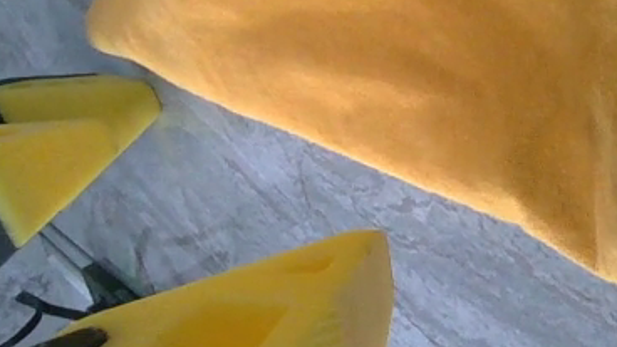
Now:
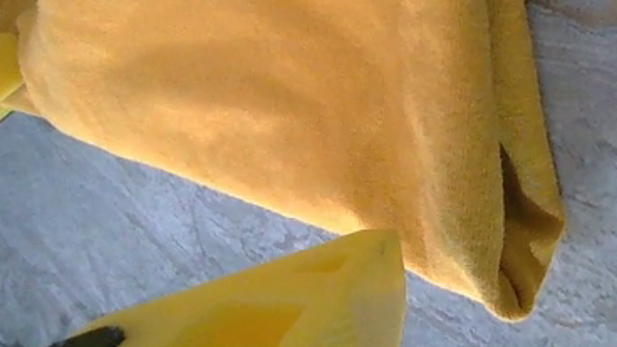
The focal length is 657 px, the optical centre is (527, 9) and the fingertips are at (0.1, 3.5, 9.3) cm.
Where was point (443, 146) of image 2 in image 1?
out of view
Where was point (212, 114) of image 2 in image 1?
[351, 85]
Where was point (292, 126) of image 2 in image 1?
[446, 105]
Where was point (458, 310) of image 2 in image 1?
[599, 293]
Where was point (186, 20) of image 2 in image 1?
out of view
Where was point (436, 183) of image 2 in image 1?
out of view
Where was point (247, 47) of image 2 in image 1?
[393, 21]
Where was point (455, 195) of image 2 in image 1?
out of view
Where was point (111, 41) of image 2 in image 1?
[241, 4]
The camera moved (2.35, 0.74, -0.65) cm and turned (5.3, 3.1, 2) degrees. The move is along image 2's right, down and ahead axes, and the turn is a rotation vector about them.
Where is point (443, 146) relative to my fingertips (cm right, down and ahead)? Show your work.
Match in image 1: out of view, so can't triangulate
Depth by eye: about 10.1 cm
Right of the camera = (x - centre x) * depth / focal length = (443 - 527) * 10.1 / 657 = -1.3 cm
Down from the camera = (y - centre y) * depth / focal length = (146 - 9) * 10.1 / 657 = 2.1 cm
From the fingertips = (right, down, depth) - fingertips = (-1.3, 2.1, 10.1) - (0.1, 3.5, 9.3) = (-1.4, -1.4, 0.8) cm
Between the fingers? maybe
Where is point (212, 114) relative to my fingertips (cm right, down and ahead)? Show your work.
Match in image 1: (351, 85)
Lens distortion: small
Corrected for the turn = (351, 85) rotated by (-5.3, -3.1, -2) degrees = (313, 156)
Disparity in x = 313 - 212 = 101 px
Pixels from centre = 313 - 527 = -214 px
Depth = (focal length * move right - pixels from centre * move ahead) / disparity = (657 * 2.35 - (-214) * (-0.65)) / 101 = (1543.95 - 139.1) / 101 = 1404.85 / 101 = 13.9 cm
Right of the camera = (x - centre x) * depth / focal length = (212 - 527) * 13.9 / 657 = -6.7 cm
Down from the camera = (y - centre y) * depth / focal length = (114 - 9) * 13.9 / 657 = 2.2 cm
From the fingertips = (right, down, depth) - fingertips = (-6.7, 2.2, 13.9) - (0.1, 3.5, 9.3) = (-6.8, -1.3, 4.6) cm
Between the fingers? no
